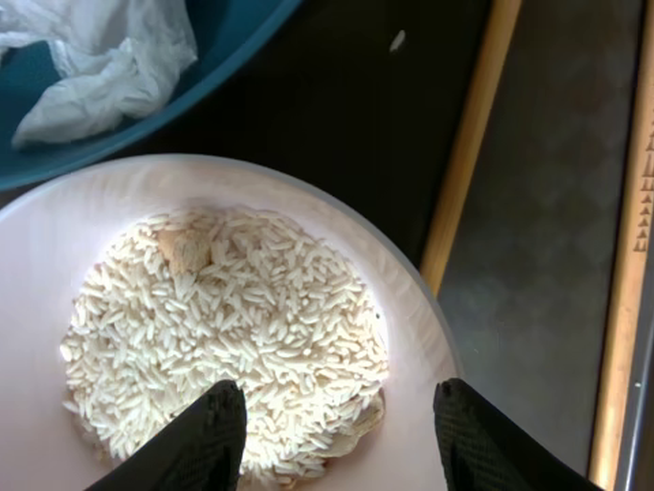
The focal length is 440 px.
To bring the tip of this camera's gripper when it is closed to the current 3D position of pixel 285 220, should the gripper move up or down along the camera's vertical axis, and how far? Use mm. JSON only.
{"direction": "up", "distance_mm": 41}

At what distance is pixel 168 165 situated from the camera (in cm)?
10.5

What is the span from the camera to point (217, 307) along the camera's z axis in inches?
5.34

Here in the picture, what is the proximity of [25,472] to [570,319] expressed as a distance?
168mm

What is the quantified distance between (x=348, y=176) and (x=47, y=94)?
3.03 inches

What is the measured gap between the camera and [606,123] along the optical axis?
12.5cm

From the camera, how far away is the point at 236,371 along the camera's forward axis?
138 mm

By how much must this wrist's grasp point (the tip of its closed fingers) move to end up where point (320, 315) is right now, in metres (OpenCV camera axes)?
(-0.003, -0.013, 0.040)

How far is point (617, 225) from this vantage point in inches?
5.15

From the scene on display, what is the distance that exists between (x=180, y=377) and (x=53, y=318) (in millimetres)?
41

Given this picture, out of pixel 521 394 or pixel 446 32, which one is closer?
pixel 446 32

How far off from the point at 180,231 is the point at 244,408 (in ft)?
0.184

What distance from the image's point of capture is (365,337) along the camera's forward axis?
13.5 centimetres

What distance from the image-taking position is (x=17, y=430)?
127 mm

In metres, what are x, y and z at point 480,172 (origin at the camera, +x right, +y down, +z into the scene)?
(0.045, -0.021, 0.128)

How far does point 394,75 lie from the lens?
0.407ft

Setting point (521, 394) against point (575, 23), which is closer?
point (575, 23)

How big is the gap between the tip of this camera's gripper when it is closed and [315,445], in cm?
5.6

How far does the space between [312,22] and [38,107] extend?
7.2 cm

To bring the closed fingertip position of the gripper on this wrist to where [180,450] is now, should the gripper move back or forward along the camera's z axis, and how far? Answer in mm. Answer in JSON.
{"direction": "back", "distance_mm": 32}

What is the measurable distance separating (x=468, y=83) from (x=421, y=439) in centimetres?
10.2

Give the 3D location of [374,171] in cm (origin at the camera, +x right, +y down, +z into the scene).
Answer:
(1.4, -2.2, 12.9)

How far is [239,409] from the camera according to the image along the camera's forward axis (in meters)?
0.096

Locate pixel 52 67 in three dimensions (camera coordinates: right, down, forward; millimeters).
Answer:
(-74, -48, 120)
